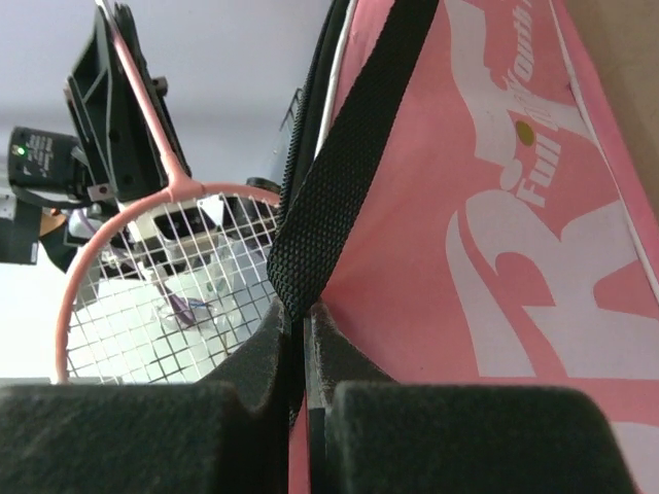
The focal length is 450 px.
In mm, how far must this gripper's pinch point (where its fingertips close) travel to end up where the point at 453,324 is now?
63

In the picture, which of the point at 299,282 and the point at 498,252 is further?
the point at 498,252

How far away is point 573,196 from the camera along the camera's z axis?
232 mm

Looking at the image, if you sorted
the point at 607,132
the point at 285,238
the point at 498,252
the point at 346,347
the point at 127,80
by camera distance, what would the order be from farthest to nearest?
the point at 127,80, the point at 607,132, the point at 498,252, the point at 285,238, the point at 346,347

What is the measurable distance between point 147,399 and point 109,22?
12.28 inches

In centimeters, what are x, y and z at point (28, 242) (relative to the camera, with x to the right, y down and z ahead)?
(-87.9, -1.4, 124.7)

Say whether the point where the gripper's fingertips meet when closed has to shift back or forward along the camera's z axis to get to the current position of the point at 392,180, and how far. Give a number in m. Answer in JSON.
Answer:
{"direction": "forward", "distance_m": 0.029}

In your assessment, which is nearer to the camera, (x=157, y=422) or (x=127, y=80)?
(x=157, y=422)

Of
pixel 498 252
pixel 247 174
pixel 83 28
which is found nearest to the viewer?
pixel 498 252

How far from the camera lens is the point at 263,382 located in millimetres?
75

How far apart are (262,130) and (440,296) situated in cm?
75.8

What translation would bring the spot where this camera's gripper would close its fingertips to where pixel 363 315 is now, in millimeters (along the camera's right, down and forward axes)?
(22, 6, 5)

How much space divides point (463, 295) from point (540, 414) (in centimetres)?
15.0

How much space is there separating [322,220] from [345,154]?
2.2cm

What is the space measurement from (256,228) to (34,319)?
10.507 ft

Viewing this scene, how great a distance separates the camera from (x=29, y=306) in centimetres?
304.4

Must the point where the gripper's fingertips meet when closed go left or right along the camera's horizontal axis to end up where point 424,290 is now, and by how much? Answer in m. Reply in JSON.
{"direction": "right", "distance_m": 0.046}

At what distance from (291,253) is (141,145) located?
0.253 m

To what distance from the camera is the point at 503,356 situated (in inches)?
7.07

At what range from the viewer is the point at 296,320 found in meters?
0.115

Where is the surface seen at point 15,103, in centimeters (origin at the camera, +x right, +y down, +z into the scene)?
(-51.1, -23.5, 69.7)

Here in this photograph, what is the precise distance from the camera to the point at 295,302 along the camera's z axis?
122mm

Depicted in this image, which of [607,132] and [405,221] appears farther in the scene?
[607,132]

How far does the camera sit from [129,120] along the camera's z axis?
0.313 m

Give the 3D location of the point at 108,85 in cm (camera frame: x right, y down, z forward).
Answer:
(-15.3, -11.1, 30.1)

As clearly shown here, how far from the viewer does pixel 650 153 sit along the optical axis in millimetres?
282

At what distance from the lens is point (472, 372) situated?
0.169 m
